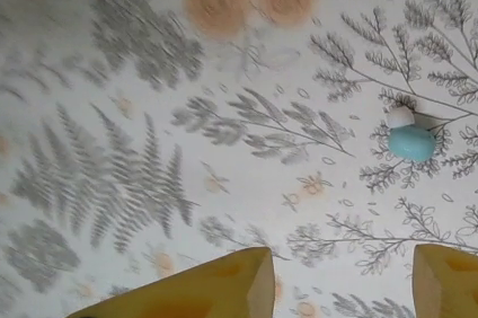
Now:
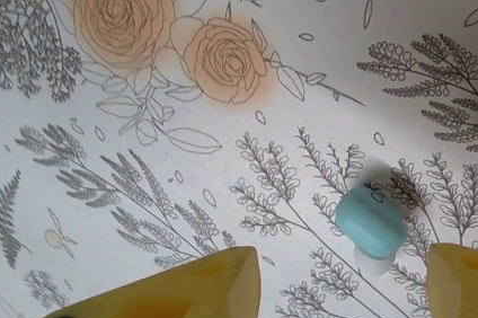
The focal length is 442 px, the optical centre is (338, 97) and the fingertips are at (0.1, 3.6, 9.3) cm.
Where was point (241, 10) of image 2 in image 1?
out of view
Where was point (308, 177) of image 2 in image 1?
[357, 44]
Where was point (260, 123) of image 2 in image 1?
[317, 24]
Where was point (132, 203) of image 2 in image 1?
[256, 126]
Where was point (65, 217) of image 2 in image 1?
[215, 162]
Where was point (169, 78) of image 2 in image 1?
[255, 26]
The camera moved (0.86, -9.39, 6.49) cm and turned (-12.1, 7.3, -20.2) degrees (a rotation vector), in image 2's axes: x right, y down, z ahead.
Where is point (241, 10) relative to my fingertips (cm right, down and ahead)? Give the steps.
Match in image 1: out of view, so can't triangulate
Depth ≈ 13.1 cm
Right of the camera = (x - centre x) · depth / focal length = (241 - 338) · 13.1 / 442 = -2.9 cm
Down from the camera = (y - centre y) · depth / focal length = (10 - 97) · 13.1 / 442 = -2.6 cm
Offset = (right, down, depth) - fingertips = (-2.9, -2.6, 13.1) - (0.1, 3.6, 9.3) = (-3.0, -6.2, 3.8) cm
Would the fingertips close on that exact spot? no
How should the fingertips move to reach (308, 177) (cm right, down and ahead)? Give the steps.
Match in image 1: (357, 44)
Lens distortion: small
With the camera's turn undone = (357, 44) rotated by (12.1, -7.3, 20.2) degrees = (336, -52)
Parallax in y = -52 - 177 = -229 px
Pixels from centre = -52 - 97 = -149 px
Depth = (focal length · move down - pixels from centre · move ahead) / parallax = (442 · (-9.39) - (-149) · 6.49) / (-229) = (-4150.38 - (-967.01)) / (-229) = -3183.37 / (-229) = 13.9 cm
Right of the camera = (x - centre x) · depth / focal length = (308 - 338) · 13.9 / 442 = -0.9 cm
Down from the camera = (y - centre y) · depth / focal length = (177 - 97) · 13.9 / 442 = 2.5 cm
Offset = (right, down, depth) - fingertips = (-0.9, 2.5, 13.9) - (0.1, 3.6, 9.3) = (-1.0, -1.1, 4.6) cm
Would the fingertips close on that exact spot? no
